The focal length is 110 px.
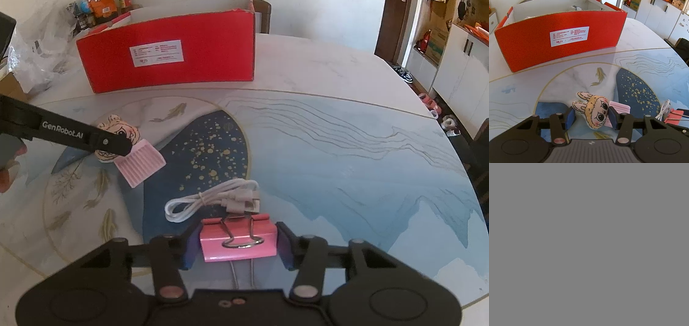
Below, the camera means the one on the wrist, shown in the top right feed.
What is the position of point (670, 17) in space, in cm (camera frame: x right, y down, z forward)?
(146.1, -115.9, 128.3)

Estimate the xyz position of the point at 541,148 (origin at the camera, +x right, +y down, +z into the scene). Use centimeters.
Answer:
(-2.8, 3.8, 4.9)

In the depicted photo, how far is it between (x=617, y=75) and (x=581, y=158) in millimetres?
202

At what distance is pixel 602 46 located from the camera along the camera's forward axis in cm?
27.0

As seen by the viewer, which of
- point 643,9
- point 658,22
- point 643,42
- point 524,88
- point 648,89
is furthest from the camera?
point 643,9

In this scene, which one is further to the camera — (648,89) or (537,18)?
(648,89)

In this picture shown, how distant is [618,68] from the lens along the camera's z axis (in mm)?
243

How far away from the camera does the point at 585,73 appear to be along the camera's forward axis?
22.2 centimetres

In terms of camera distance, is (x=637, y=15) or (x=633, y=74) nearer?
(x=633, y=74)

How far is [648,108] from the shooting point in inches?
7.36

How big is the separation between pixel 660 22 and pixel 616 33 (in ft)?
6.889

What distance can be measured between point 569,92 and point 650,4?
2.475 metres

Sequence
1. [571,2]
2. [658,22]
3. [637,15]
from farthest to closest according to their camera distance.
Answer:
[637,15]
[658,22]
[571,2]

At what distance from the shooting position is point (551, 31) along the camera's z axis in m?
0.174

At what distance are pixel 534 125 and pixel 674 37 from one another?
86.80 inches

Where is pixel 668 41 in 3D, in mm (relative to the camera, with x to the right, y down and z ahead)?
(1414, -721, 1446)

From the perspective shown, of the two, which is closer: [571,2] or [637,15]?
[571,2]

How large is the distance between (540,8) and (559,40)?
0.680 ft

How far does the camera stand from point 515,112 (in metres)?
0.153

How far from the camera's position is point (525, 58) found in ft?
0.631

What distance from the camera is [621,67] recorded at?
0.245 meters

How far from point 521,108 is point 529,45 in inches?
4.52

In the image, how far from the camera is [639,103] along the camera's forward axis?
19.2cm
